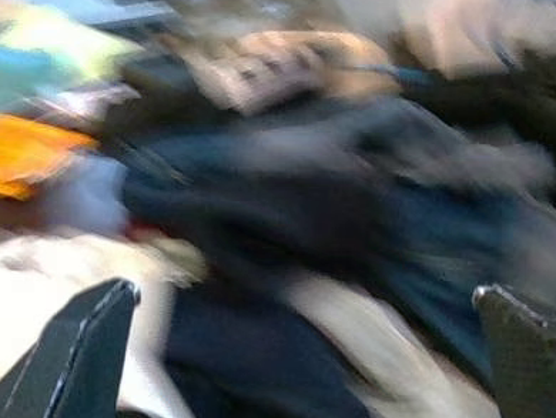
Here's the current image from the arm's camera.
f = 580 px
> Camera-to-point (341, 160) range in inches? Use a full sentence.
From where the picture was taken, point (341, 160) is about 11.7 inches away.
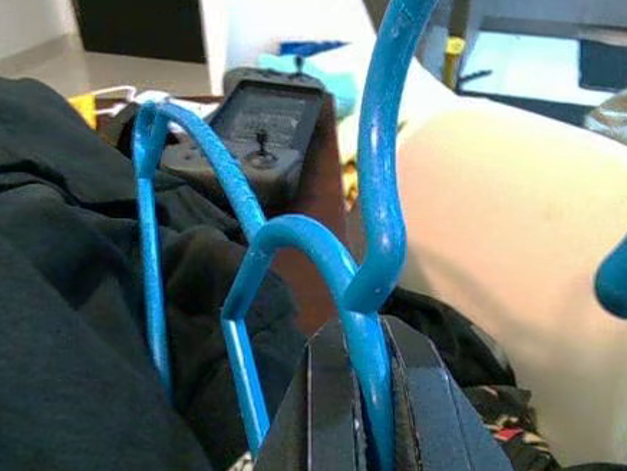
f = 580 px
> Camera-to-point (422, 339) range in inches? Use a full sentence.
From where the picture was taken, point (422, 339) is about 3.5 inches away.
